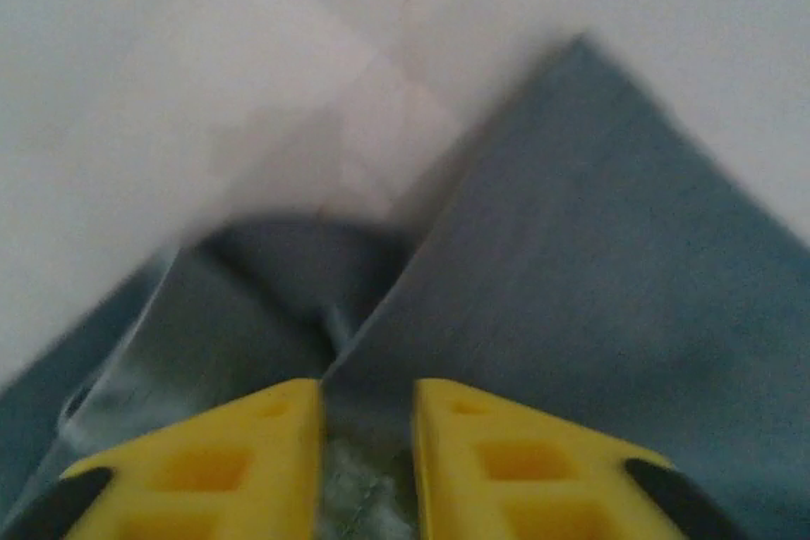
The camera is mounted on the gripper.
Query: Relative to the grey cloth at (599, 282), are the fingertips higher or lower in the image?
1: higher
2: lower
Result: 2
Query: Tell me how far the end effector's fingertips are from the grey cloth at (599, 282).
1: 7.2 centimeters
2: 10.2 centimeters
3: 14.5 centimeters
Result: 1
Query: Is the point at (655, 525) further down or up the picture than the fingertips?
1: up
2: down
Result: 2
